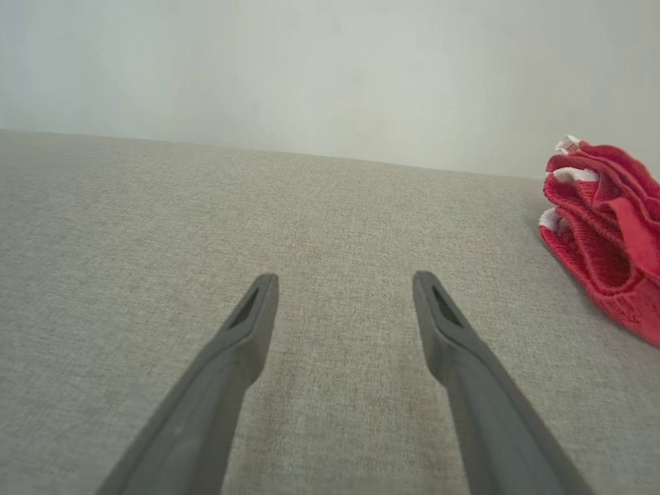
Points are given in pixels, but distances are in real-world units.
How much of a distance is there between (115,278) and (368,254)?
132 millimetres

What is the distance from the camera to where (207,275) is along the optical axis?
6.87 inches

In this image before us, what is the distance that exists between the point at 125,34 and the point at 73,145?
257 mm

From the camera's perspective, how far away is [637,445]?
108 millimetres

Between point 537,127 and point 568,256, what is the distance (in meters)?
0.33

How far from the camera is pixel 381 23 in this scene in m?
0.42

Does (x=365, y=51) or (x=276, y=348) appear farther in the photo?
(x=365, y=51)

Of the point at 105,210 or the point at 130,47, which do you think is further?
the point at 130,47

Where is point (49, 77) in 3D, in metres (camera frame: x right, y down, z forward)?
(-0.424, -0.257, 0.535)

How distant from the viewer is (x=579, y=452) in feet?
0.35

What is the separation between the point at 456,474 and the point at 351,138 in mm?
460

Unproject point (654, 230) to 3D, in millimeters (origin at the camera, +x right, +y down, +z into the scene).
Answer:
(154, -9, 143)

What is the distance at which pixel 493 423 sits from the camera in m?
0.06

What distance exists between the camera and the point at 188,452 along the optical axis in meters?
0.06

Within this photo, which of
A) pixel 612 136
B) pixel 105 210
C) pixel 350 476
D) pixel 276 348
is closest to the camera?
pixel 350 476

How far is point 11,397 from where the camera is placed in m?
0.12

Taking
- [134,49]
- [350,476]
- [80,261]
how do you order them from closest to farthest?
[350,476], [80,261], [134,49]

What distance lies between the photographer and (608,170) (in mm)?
182

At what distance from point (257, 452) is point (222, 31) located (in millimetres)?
508

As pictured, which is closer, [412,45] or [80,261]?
[80,261]

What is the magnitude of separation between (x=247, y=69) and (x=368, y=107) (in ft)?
0.56

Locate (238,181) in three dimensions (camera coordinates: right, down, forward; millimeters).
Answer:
(-69, -51, 267)

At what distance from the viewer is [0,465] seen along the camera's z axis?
10.5cm
